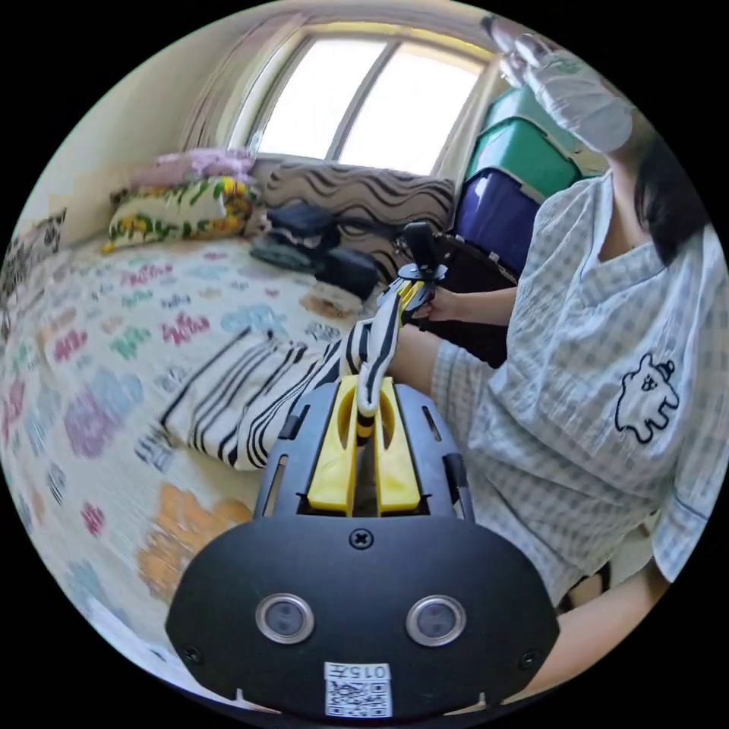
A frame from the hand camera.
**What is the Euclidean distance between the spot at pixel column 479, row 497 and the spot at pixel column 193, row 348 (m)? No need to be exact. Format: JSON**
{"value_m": 0.54}

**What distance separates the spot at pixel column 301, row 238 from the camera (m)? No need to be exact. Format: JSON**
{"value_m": 0.71}

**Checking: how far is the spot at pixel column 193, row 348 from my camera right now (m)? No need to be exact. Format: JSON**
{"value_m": 0.33}

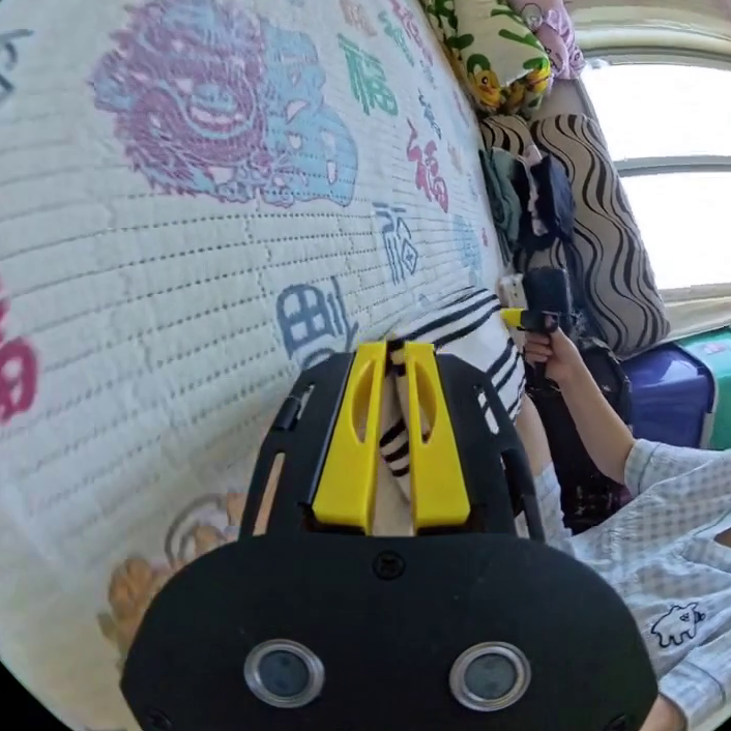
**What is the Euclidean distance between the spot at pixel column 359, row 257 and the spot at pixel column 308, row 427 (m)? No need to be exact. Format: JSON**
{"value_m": 0.14}

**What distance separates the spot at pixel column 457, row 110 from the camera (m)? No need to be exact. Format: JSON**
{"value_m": 0.49}

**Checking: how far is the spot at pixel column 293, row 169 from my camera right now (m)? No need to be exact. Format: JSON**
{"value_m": 0.14}

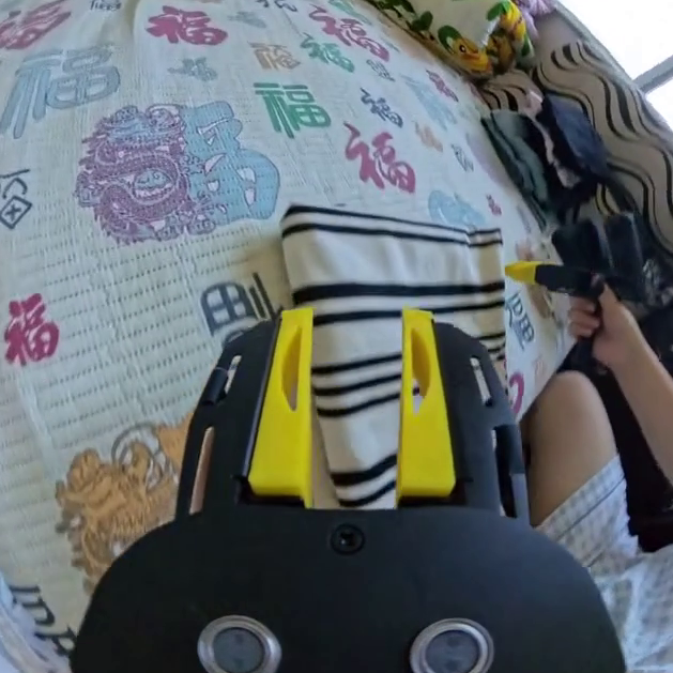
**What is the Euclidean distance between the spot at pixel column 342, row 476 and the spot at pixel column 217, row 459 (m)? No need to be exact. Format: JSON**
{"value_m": 0.16}

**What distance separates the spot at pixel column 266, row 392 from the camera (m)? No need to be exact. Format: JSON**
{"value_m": 0.09}

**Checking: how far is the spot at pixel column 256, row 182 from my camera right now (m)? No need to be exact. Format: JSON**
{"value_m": 0.25}

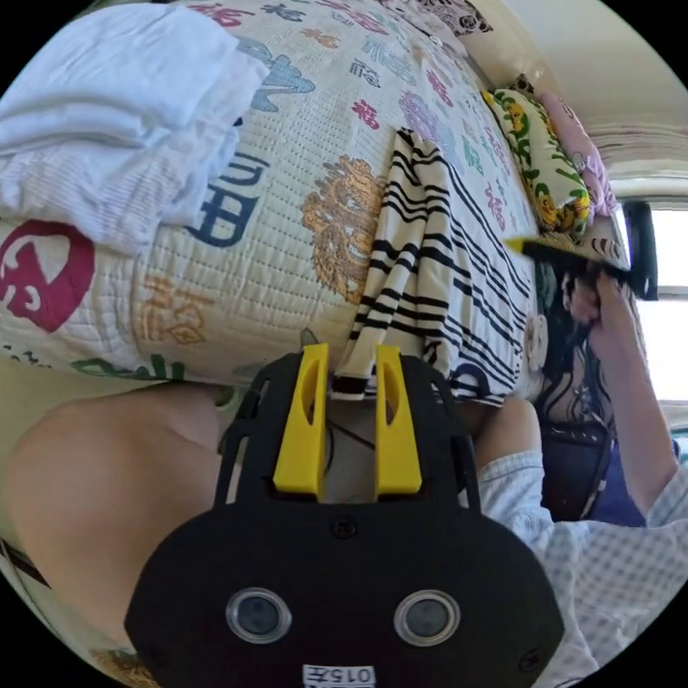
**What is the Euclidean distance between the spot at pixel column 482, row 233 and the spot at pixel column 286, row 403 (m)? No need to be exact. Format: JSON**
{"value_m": 0.40}

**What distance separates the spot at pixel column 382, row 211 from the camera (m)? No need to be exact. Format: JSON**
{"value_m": 0.22}

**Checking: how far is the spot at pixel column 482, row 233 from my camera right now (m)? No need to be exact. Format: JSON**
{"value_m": 0.32}

